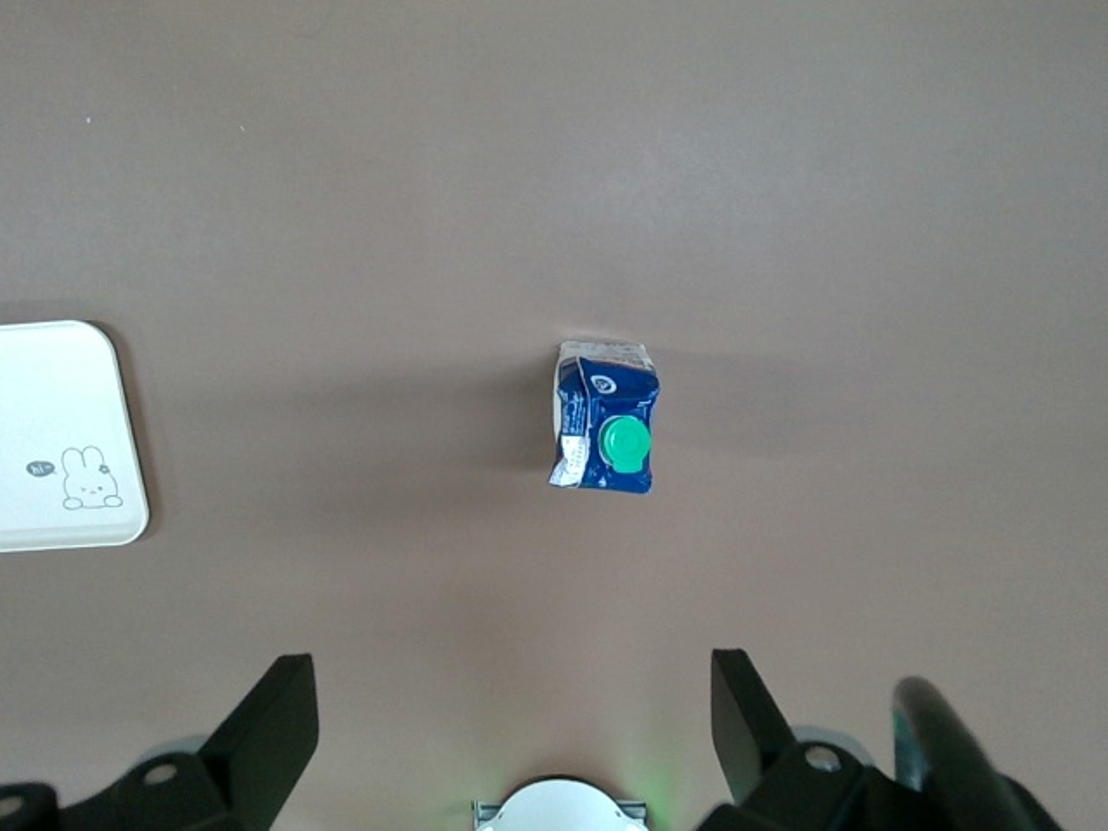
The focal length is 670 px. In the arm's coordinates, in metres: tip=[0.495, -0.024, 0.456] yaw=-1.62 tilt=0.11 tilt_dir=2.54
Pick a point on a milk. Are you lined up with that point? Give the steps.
Milk: pixel (605, 440)
Where the gripper would land: (561, 426)
Offset right in the picture: about 0.027 m
Offset up in the picture: about -0.009 m
Picture right, in the arm's axes = (cos(yaw), sin(yaw)) = (cos(-1.62), sin(-1.62)) = (-0.049, -0.999)
Picture up, in the arm's axes = (-sin(yaw), cos(yaw)) = (0.999, -0.049)
Move = offset right * picture right + offset up * picture up = 0.027 * (-0.049, -0.999) + (-0.009) * (0.999, -0.049) = (-0.010, -0.027) m
New position = tip + move = (0.495, -0.024) + (-0.010, -0.027) = (0.485, -0.051) m
Distance to move = sqrt((-0.010)^2 + (-0.027)^2) = 0.029 m
Lined up (within 0.02 m)? 0.029 >= 0.02, so no
